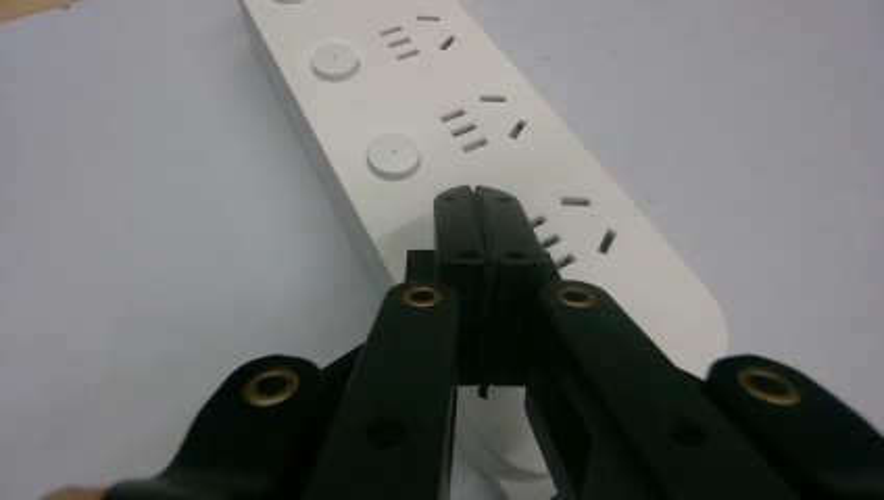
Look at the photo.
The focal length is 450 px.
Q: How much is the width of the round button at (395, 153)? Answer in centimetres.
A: 1.4 cm.
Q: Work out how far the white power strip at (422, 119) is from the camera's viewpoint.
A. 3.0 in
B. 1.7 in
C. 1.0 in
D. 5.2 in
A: D. 5.2 in
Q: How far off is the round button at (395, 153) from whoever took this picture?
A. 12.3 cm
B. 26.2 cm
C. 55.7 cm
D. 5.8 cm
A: A. 12.3 cm
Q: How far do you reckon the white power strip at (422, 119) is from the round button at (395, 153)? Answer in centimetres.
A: 1.6 cm.
